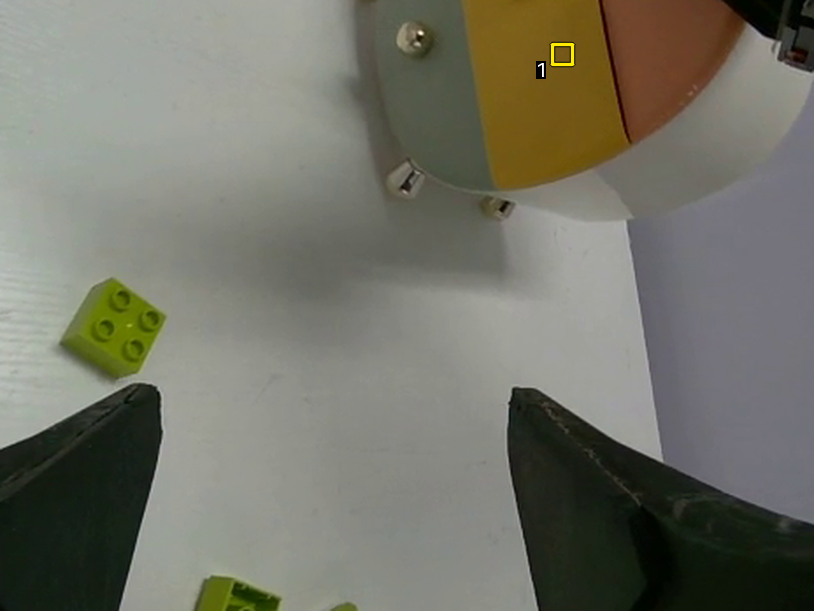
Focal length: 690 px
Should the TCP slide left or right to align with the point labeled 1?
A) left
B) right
B) right
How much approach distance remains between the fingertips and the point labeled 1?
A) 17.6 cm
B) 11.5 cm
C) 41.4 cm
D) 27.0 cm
D) 27.0 cm
